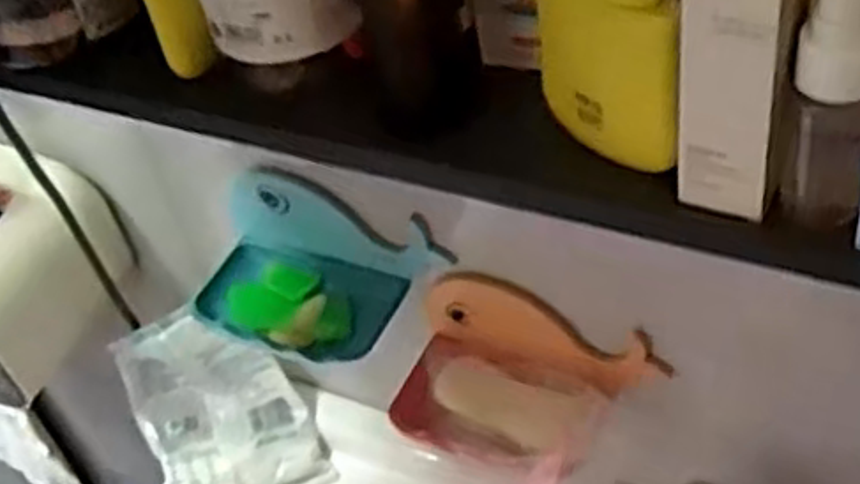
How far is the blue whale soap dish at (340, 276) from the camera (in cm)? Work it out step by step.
Endpoints: (230, 190), (454, 264)
Physical size ≈ 14.2 cm
Size in the image = √((454 - 230)² + (264 - 190)²) = 236 px
Focal length ≈ 1060 px
Distance from the camera = focal length × physical size / size in the image = 1060 × 14.2 / 236 = 63.8 cm
